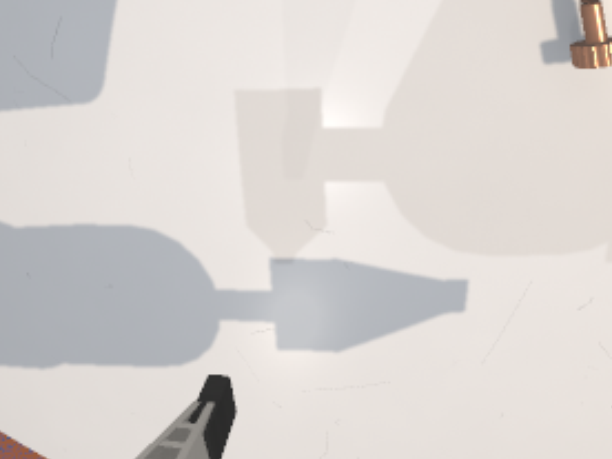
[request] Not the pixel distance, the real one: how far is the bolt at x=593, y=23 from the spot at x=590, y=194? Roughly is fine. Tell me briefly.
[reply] Approximately 5 cm.
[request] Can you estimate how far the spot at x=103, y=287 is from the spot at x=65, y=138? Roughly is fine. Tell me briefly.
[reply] Estimated: 5 cm.
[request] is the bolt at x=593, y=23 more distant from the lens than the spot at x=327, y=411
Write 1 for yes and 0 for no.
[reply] 0
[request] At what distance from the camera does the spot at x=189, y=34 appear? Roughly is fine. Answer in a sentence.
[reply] It's 13 cm away.
